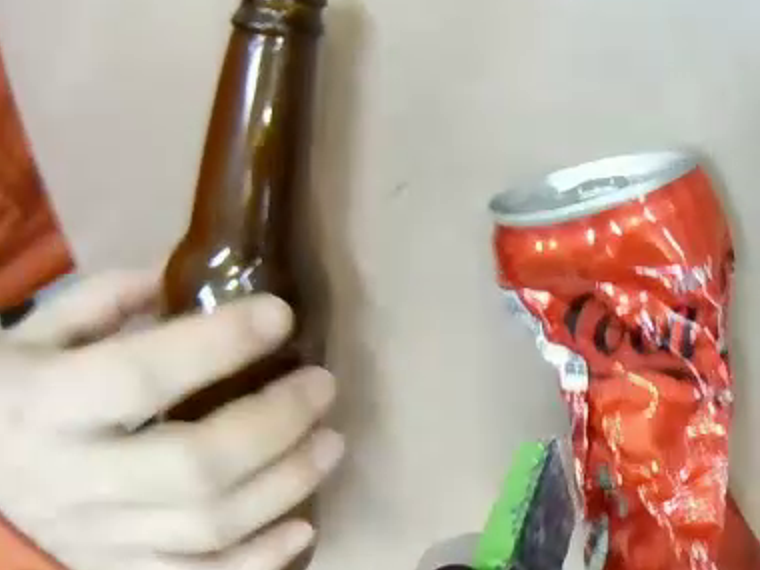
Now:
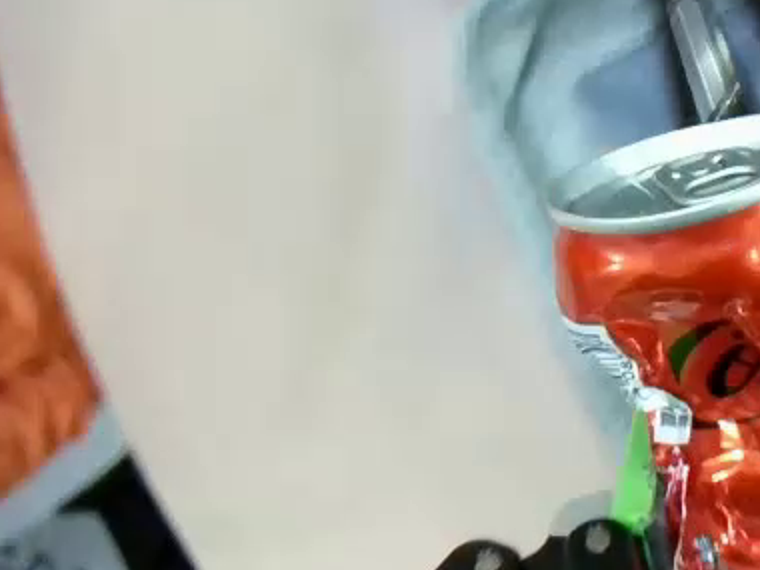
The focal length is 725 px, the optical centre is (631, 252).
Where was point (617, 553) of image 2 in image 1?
on the gripper
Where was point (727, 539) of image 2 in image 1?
moved
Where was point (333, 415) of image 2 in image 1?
[482, 295]
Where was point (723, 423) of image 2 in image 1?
moved
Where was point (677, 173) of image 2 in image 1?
moved
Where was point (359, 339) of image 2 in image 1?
[535, 143]
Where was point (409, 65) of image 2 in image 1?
out of view
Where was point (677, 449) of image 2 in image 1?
moved
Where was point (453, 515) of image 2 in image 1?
hidden
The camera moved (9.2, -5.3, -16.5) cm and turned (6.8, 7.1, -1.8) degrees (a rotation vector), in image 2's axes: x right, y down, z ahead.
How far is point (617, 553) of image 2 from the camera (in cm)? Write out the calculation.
In image 1: it moves with the camera, so can't triangulate
Depth by eye ≈ 9.9 cm
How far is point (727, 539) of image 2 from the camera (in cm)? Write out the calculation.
In image 1: it moved, so can't triangulate
Depth by eye ≈ 11.2 cm
